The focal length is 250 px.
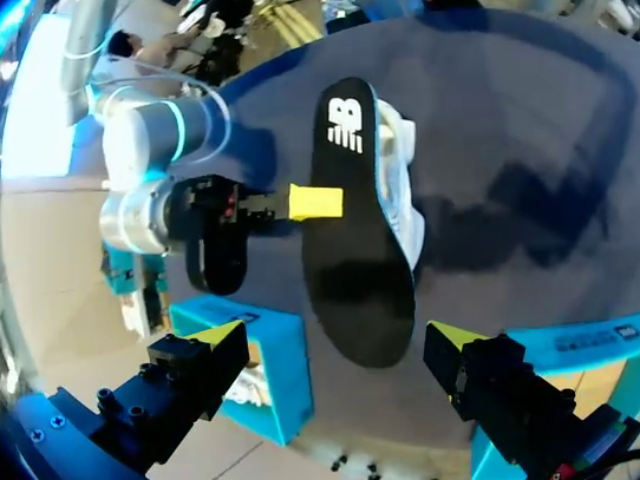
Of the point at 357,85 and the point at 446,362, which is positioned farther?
the point at 357,85

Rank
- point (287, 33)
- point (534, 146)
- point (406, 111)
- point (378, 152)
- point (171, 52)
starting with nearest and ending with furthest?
point (378, 152) → point (534, 146) → point (406, 111) → point (171, 52) → point (287, 33)

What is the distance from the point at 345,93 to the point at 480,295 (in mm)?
363

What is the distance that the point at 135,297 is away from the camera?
51.92 inches

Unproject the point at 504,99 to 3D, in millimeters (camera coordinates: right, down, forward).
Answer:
(310, -238, 286)

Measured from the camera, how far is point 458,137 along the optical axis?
341 mm

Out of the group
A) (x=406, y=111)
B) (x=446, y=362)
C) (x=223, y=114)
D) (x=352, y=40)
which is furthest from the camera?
(x=223, y=114)

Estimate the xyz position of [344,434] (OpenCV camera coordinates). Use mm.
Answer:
(52, 511, 505)

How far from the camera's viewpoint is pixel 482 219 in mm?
337

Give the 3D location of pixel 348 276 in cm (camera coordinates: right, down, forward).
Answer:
(2.2, 2.9, 19.3)

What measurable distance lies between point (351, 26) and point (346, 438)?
5.036ft

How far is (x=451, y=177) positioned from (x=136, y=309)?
187.8 centimetres

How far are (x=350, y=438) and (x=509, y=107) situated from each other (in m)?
0.809

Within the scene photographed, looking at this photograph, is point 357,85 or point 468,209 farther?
point 468,209

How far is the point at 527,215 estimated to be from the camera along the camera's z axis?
0.969 feet

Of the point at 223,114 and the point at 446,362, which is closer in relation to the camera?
the point at 446,362

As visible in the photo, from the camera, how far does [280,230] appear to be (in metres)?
0.540

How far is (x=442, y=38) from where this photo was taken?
0.319 meters

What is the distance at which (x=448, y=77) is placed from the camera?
331 mm

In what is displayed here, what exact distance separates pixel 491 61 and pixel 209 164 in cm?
74.7

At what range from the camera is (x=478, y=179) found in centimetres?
33.4

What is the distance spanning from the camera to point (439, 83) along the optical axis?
1.121 ft

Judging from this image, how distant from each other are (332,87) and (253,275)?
485mm
